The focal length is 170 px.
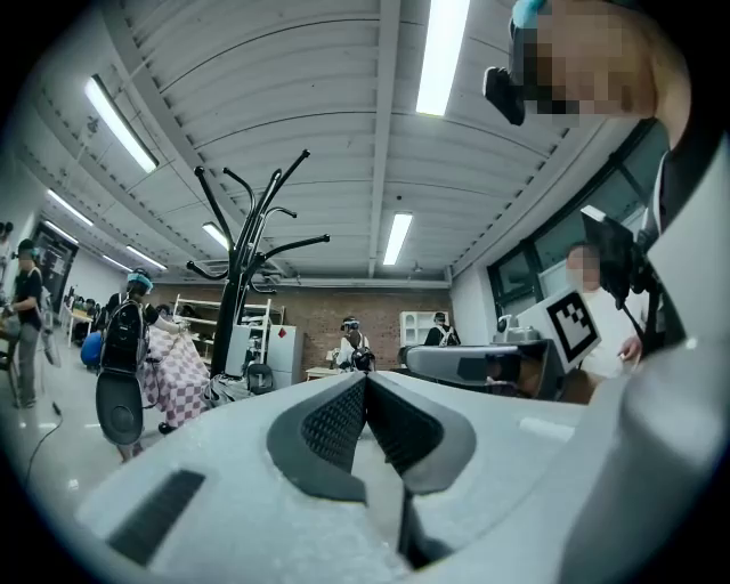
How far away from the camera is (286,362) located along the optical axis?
2833 mm

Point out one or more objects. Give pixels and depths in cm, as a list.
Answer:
- coat rack [246, 284]: 35.2 cm

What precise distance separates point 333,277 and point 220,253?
257.1 cm

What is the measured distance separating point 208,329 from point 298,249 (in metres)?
3.107

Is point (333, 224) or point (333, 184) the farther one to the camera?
point (333, 224)

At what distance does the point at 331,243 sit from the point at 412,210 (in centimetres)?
145.5

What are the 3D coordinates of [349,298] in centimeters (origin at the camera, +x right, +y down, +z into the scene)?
(-35.2, 20.3, 379.7)

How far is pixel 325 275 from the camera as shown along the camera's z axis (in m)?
3.885

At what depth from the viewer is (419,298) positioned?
12.594ft

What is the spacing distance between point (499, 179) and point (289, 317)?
4.281 m

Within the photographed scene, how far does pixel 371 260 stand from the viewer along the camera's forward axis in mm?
3074

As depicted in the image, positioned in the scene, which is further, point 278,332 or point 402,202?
point 278,332

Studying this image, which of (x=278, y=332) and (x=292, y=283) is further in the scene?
(x=292, y=283)

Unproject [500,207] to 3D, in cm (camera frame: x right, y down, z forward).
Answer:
(182.9, -111.9, 185.8)

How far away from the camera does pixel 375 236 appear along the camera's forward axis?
2407 millimetres

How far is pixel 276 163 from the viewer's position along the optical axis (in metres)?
1.438

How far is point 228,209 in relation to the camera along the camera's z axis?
1785 millimetres

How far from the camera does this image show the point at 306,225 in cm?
242.7
